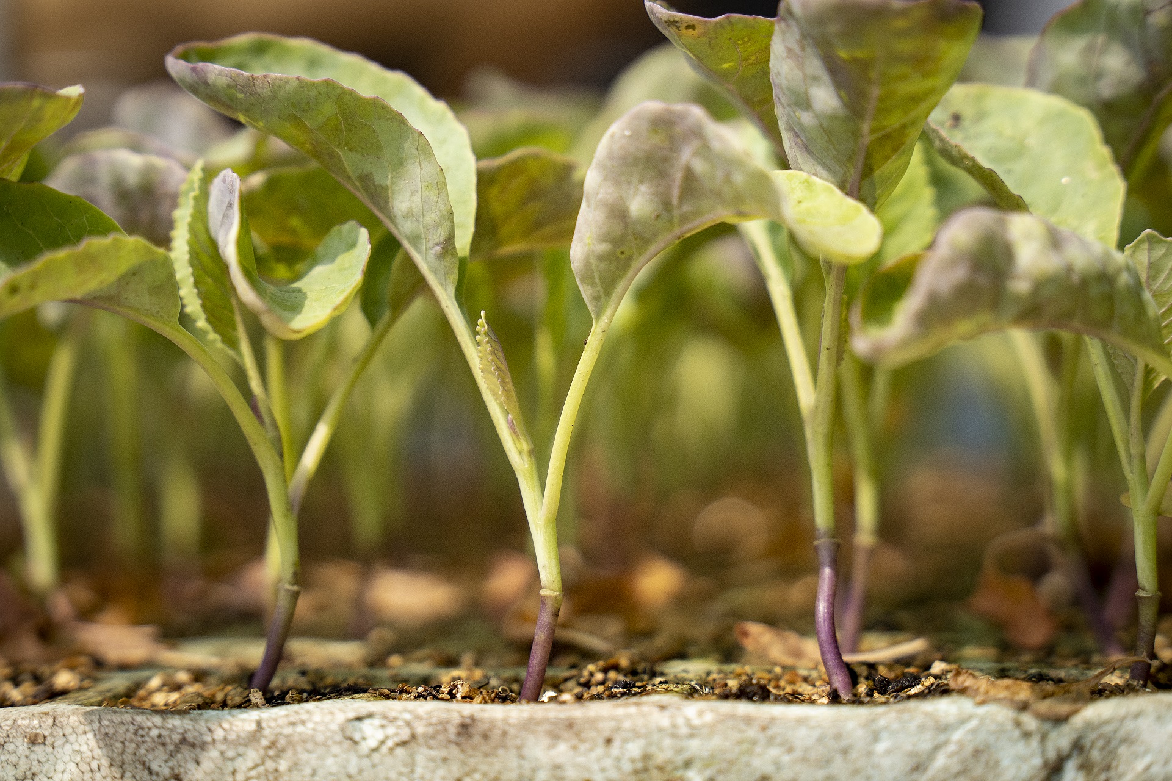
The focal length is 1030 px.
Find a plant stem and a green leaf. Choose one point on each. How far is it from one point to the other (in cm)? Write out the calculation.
Plant stem: at (828, 476), depth: about 11.1 cm
Green leaf: at (336, 115), depth: about 10.7 cm
Offset across the image: about 6.4 cm
Depth offset = 11.1 - 10.7 = 0.4 cm
Straight-line distance = sqrt(offset across the image^2 + depth offset^2) = sqrt(6.4^2 + 0.4^2) = 6.4 cm
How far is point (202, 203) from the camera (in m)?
0.11
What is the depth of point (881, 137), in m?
0.10
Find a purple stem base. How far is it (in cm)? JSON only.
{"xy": [828, 620], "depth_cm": 10.8}
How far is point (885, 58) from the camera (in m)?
0.09
